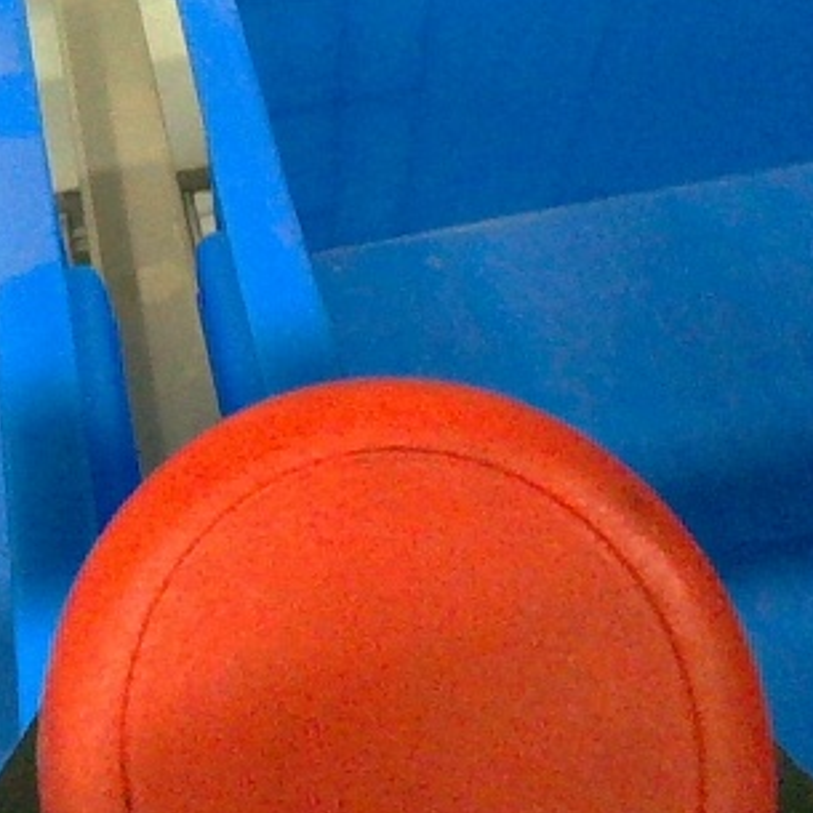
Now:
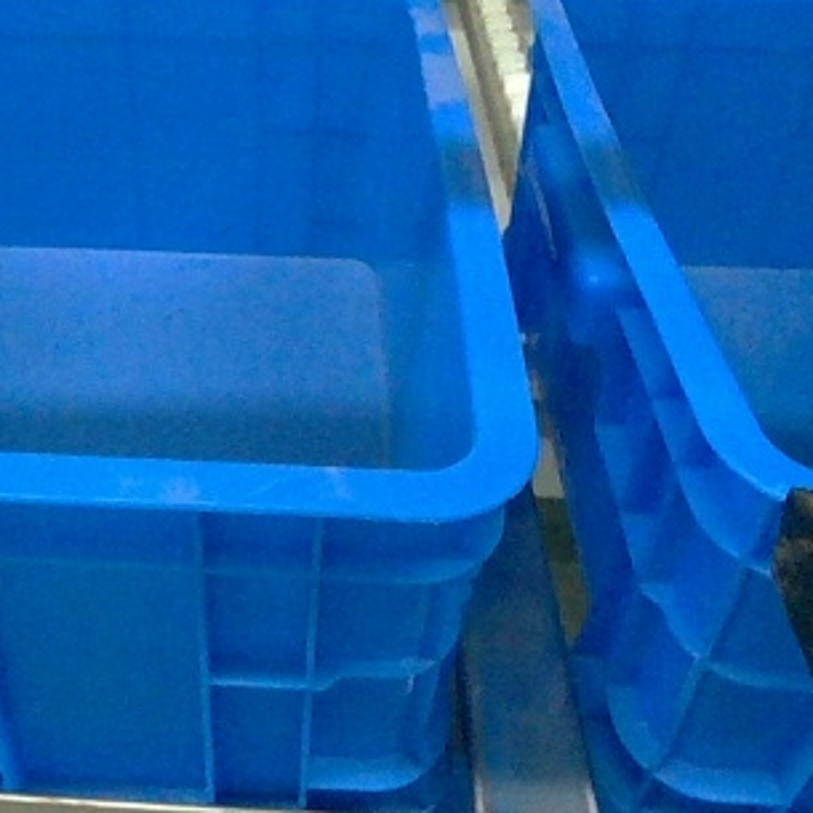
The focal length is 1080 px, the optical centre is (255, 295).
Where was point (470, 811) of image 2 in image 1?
out of view
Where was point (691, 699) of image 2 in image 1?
out of view
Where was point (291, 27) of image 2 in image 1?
out of view
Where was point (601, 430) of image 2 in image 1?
hidden
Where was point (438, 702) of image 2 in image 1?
out of view
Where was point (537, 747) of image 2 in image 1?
out of view
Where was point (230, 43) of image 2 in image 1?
out of view
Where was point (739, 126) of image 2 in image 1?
[517, 53]
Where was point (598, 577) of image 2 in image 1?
out of view
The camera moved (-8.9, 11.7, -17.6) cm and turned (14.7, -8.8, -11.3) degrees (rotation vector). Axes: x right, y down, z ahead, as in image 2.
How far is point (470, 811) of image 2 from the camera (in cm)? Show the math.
In image 1: out of view, so can't triangulate
Depth by eye ≈ 33.1 cm
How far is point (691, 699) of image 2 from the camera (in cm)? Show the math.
In image 1: out of view, so can't triangulate
Depth by eye ≈ 30.6 cm
